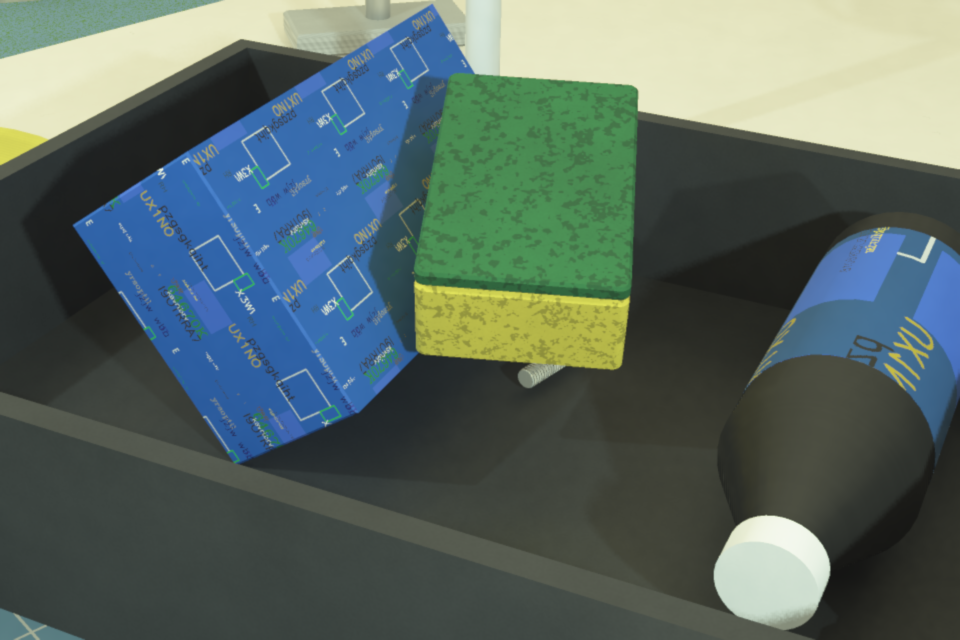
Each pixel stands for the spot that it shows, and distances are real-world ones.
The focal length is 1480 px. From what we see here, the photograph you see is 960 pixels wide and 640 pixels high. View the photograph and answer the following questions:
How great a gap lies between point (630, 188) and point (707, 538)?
0.12m

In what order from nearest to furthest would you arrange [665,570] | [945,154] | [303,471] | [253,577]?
[253,577] → [665,570] → [303,471] → [945,154]

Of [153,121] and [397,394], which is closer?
[397,394]

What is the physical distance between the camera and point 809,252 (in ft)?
1.99

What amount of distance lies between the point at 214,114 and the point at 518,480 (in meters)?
0.25

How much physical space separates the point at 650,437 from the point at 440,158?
12.7 cm

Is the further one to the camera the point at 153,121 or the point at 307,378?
the point at 153,121

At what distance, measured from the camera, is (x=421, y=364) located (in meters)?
0.58

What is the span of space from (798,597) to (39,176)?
0.33 m

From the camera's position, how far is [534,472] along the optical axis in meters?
0.52

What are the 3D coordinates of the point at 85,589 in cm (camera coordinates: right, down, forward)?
(-11.5, 7.9, 43.2)

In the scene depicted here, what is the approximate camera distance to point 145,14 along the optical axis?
304.8 centimetres

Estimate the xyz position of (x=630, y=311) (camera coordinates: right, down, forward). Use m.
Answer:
(0.063, -0.004, 0.618)

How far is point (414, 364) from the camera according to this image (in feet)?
1.90

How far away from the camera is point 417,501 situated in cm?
50.1

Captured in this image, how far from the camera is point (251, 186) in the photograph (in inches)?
18.86

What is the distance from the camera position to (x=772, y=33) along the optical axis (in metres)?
0.95
